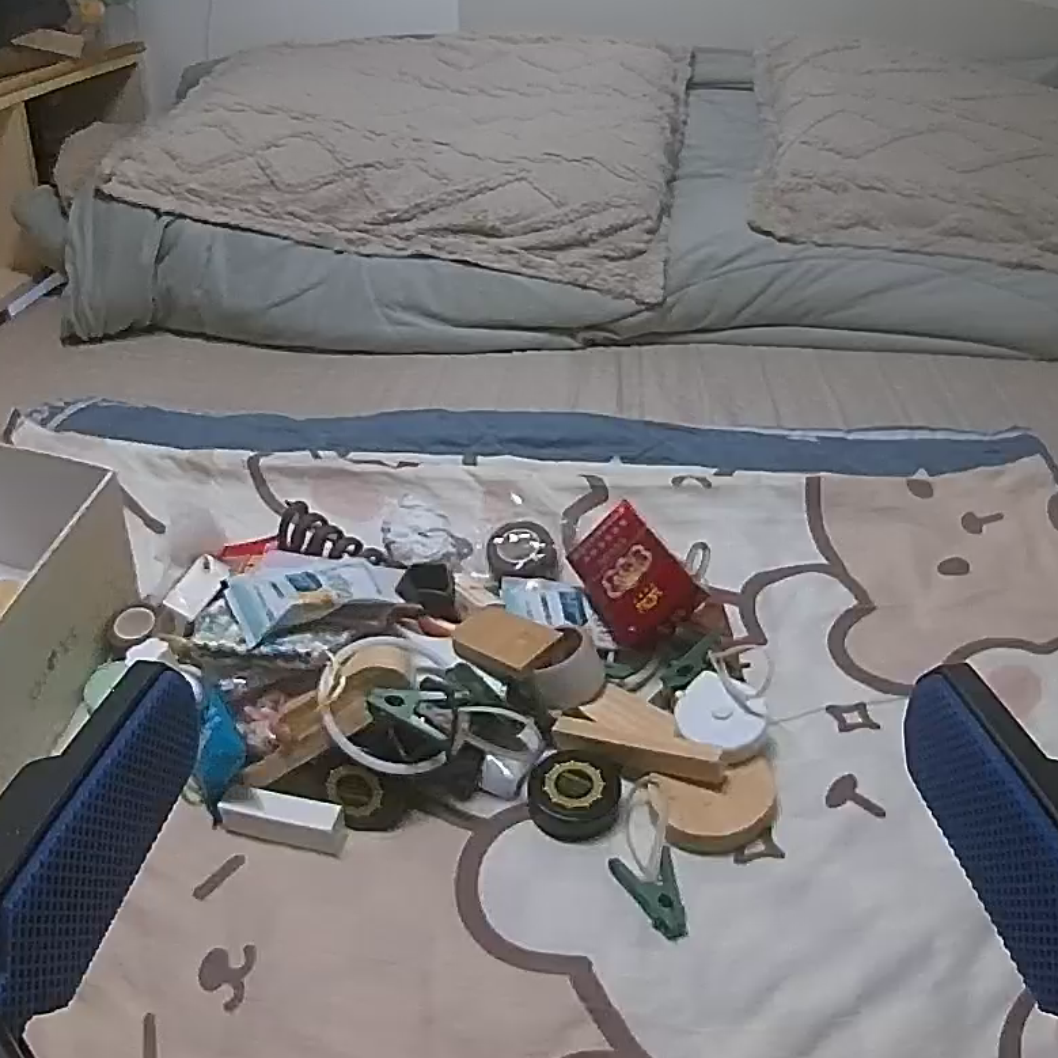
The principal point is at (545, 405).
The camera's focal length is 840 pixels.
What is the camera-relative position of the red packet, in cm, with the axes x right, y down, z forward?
(4.7, 9.6, 49.5)
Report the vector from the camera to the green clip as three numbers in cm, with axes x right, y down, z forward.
(4.7, 22.1, 35.3)
